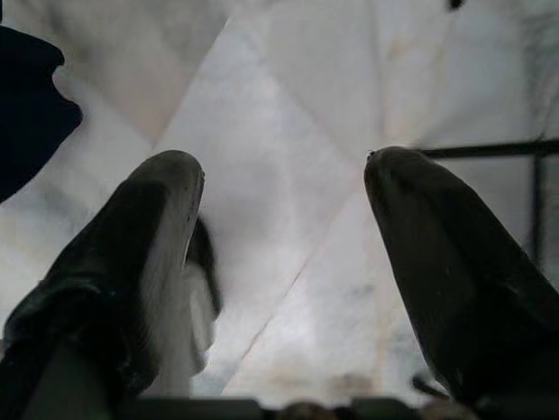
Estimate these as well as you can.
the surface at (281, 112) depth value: 60.7 cm
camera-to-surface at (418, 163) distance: 8.3 cm
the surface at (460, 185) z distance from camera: 7.1 cm
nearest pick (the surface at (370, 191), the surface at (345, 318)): The surface at (370, 191)
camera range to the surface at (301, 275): 64.8 cm
